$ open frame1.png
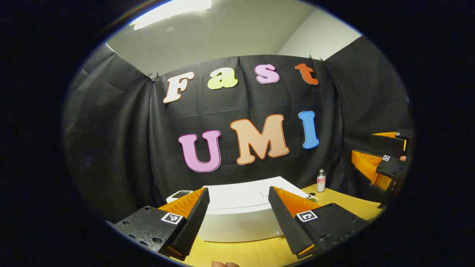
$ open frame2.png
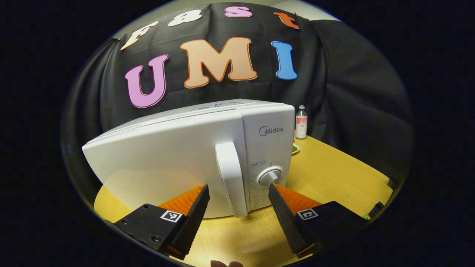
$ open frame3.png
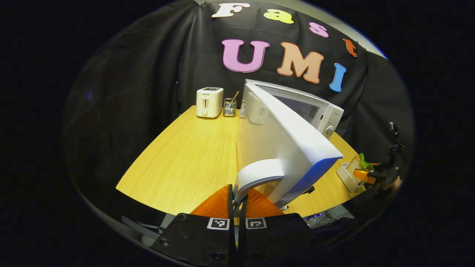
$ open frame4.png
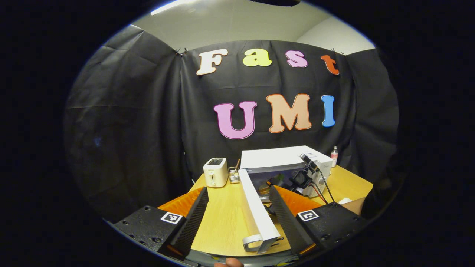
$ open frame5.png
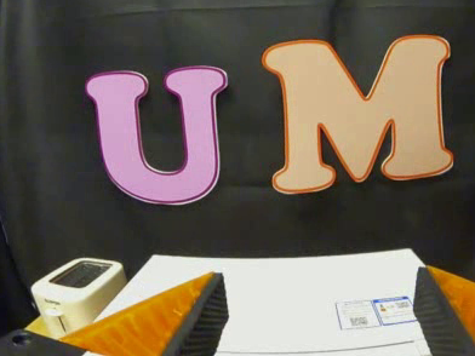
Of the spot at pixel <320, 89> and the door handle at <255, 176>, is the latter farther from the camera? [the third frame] no
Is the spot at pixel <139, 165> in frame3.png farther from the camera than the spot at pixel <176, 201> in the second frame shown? yes
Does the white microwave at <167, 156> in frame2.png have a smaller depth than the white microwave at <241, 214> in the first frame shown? yes
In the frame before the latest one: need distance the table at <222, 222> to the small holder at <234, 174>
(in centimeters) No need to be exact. 36
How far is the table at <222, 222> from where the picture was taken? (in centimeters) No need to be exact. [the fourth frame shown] 35
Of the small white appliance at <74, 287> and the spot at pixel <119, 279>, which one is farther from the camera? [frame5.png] spot at pixel <119, 279>
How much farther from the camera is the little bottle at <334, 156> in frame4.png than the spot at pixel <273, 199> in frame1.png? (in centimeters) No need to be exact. 51
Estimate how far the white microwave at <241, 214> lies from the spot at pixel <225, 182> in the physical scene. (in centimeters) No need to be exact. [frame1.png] 44
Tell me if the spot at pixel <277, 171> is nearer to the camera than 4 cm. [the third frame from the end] no
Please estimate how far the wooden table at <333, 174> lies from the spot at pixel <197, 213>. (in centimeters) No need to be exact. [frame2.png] 38
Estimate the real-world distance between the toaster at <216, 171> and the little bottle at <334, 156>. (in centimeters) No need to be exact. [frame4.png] 82
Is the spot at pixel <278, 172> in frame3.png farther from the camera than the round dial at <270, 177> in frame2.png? no
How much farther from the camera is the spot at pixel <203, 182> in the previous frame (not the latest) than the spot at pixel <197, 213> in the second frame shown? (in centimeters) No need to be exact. 61
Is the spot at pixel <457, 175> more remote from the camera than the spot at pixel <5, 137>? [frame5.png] no
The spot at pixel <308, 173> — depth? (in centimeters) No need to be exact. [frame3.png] 7
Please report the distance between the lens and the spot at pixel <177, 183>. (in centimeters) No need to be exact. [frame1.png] 69
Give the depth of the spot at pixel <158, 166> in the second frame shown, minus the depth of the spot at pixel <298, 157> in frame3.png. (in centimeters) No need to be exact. 4
